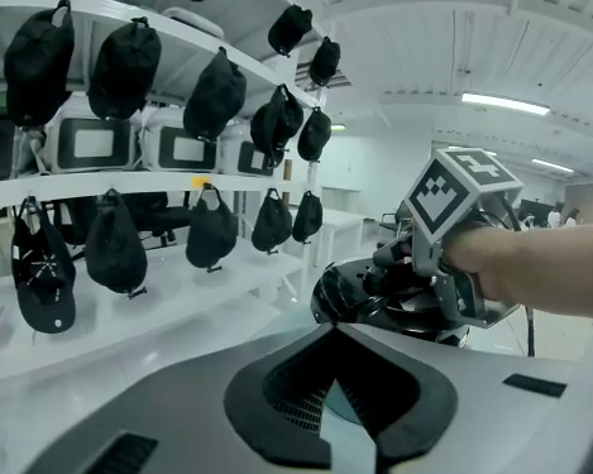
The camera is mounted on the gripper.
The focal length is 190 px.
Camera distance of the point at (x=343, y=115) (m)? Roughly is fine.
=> 4.0 metres
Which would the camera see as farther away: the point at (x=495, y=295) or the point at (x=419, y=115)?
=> the point at (x=419, y=115)
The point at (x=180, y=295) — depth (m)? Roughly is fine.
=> 0.6 metres
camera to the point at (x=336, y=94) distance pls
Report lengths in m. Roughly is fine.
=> 3.3 metres
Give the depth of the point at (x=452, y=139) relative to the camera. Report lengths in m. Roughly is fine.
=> 3.3 metres
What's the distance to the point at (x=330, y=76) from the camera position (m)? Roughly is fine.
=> 0.8 metres
